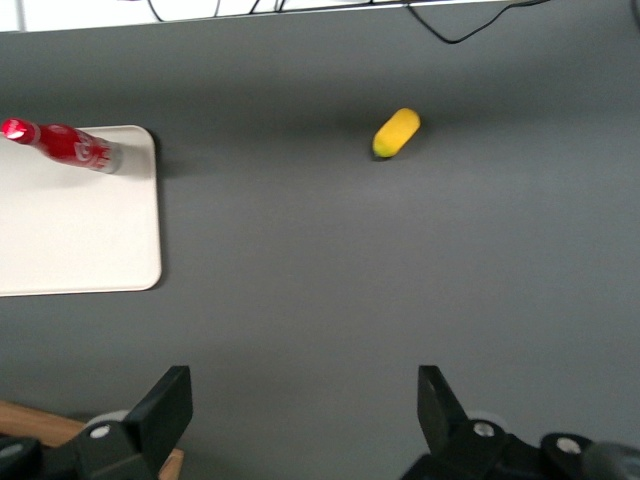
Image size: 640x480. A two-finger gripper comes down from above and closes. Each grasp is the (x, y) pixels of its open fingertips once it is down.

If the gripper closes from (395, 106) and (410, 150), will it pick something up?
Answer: Yes

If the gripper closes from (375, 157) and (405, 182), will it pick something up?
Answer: No

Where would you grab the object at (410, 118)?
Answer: [[379, 122], [408, 148]]

